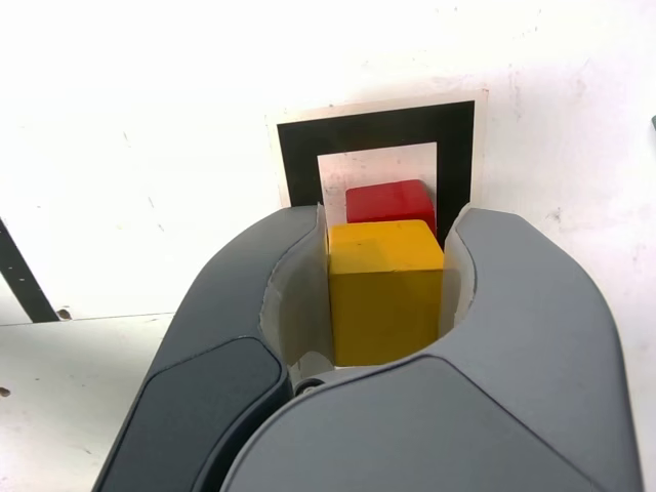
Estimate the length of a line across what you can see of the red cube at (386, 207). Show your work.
Actual span: about 4.1 cm
Opposite edges: (346, 207), (434, 207)
Span in pixels = 434 - 346 = 88 px
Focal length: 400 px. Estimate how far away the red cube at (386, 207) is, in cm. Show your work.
Distance = focal length * actual span / span in pixels = 400 * 4.1 / 88 = 18.6 cm
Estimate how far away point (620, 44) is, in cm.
18.0
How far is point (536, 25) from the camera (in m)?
0.18
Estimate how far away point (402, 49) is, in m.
0.18
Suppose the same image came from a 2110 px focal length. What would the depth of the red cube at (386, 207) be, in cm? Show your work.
Distance = focal length * actual span / span in pixels = 2110 * 4.1 / 88 = 98.3 cm
